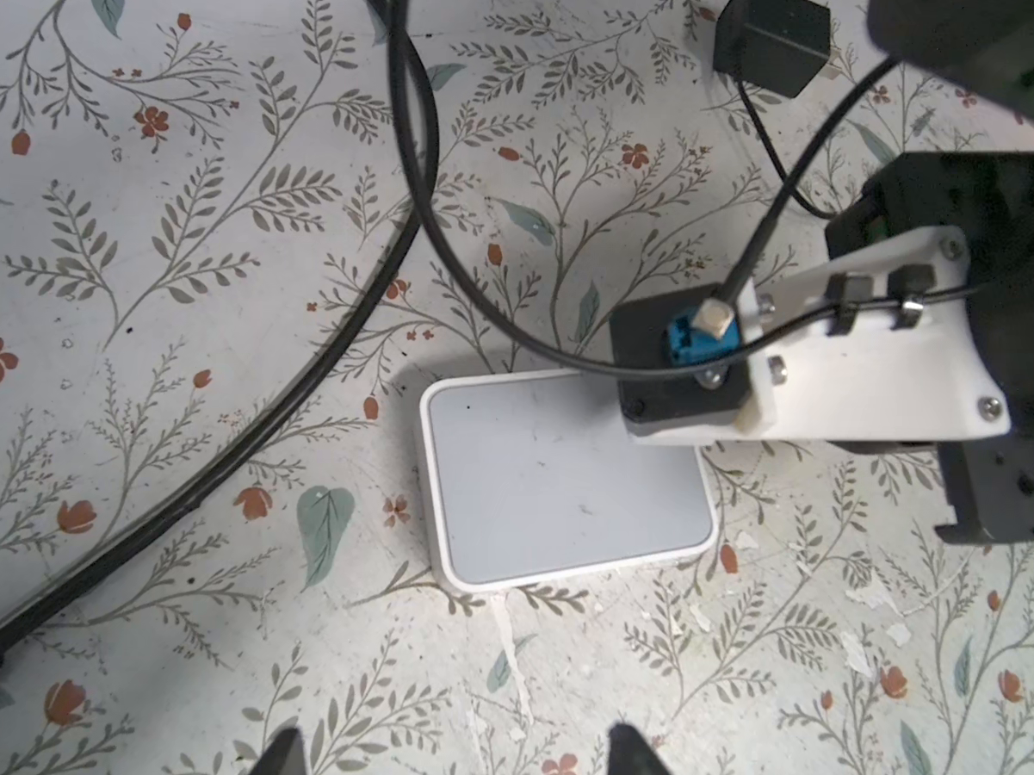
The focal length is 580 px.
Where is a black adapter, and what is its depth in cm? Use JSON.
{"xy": [773, 39], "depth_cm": 28.2}
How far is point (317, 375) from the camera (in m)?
0.215
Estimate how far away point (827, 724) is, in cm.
22.2
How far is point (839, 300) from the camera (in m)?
0.148
